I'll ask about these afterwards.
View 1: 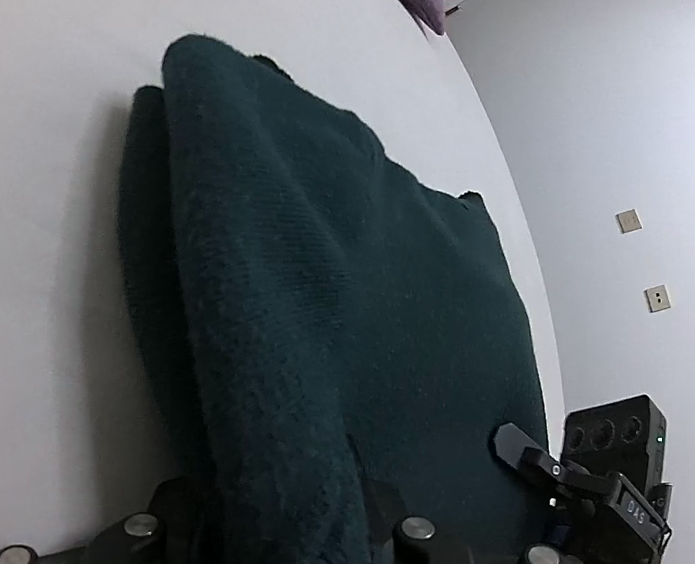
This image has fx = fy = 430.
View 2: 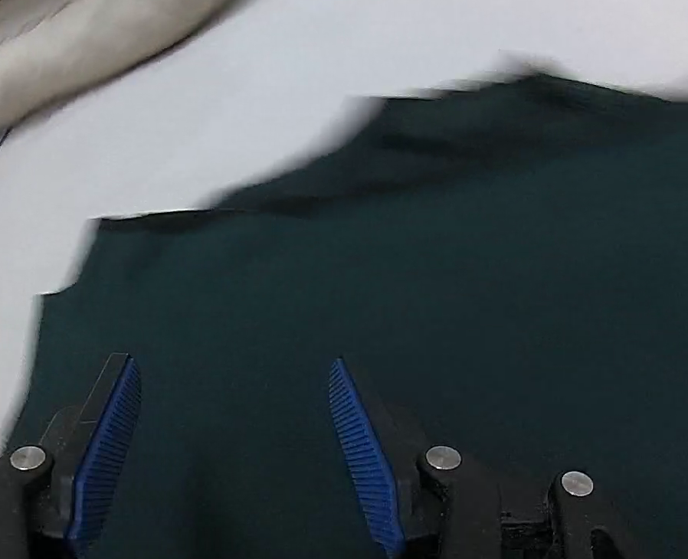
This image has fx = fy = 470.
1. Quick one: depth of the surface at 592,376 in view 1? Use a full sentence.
In camera coordinates, the surface at 592,376 in view 1 has a depth of 1327 mm.
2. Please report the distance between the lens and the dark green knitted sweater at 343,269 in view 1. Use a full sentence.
The camera is separated from the dark green knitted sweater at 343,269 in view 1 by 129 mm.
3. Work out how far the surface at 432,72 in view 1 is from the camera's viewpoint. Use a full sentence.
The distance from the camera to the surface at 432,72 in view 1 is 635 mm.
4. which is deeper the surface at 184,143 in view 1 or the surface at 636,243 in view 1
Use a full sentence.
Comparing the surface at 184,143 in view 1 with the surface at 636,243 in view 1, the object at greater depth is the surface at 636,243 in view 1.
